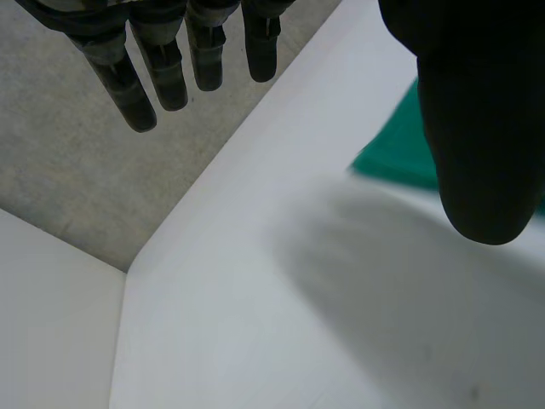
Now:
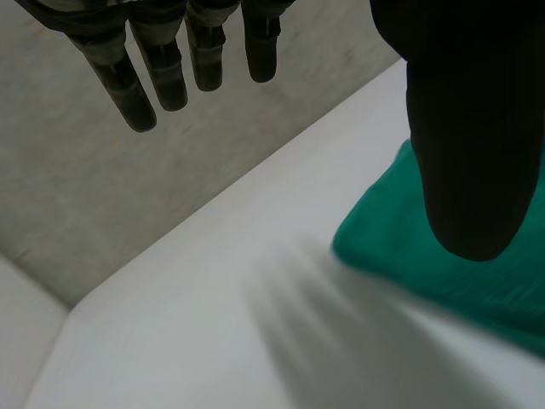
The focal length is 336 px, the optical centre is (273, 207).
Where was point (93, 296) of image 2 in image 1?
[144, 253]
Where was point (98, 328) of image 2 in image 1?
[161, 274]
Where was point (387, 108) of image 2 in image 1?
out of view
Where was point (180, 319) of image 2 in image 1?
[246, 234]
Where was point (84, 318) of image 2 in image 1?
[143, 272]
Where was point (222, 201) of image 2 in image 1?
[249, 127]
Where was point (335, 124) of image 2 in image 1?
[350, 13]
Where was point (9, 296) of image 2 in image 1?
[67, 266]
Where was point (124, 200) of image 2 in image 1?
[149, 151]
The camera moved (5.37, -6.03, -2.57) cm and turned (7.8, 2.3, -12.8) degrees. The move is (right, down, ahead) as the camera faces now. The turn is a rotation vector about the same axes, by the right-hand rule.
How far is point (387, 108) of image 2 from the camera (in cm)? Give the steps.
Match in image 1: out of view, so can't triangulate
Depth ≈ 56.1 cm
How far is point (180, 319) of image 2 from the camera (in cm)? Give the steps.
Match in image 1: (246, 234)
Lens distortion: small
Corrected for the turn = (246, 234) rotated by (-7.8, -2.3, 12.8) degrees = (221, 272)
Disparity in y = 272 − 319 = -47 px
Pixels from centre = 272 − 207 = 65 px
Depth = (focal length × move down − pixels from centre × move ahead) / disparity = (336 × (-6.03) − 65 × (-2.57)) / (-47) = (-2026.08 − (-167.05)) / (-47) = -1859.03 / (-47) = 39.6 cm
